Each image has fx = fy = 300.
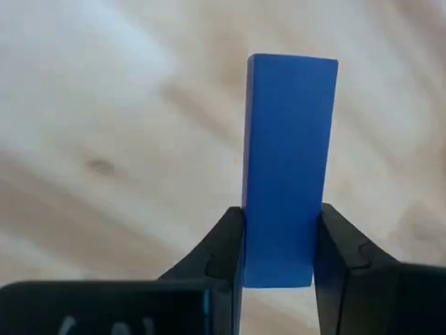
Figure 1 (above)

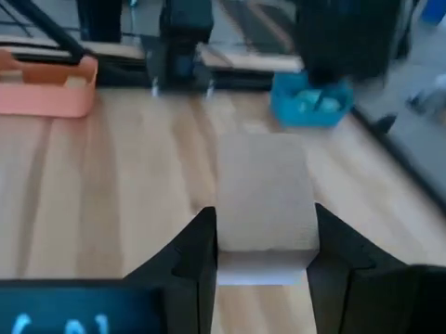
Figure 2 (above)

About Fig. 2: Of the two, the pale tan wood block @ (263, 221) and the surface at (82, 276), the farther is the surface at (82, 276).
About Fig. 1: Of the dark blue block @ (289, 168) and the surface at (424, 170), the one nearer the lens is the dark blue block @ (289, 168).
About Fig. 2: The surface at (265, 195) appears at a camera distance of 92 mm.
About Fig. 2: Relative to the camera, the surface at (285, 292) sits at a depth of 334 mm.
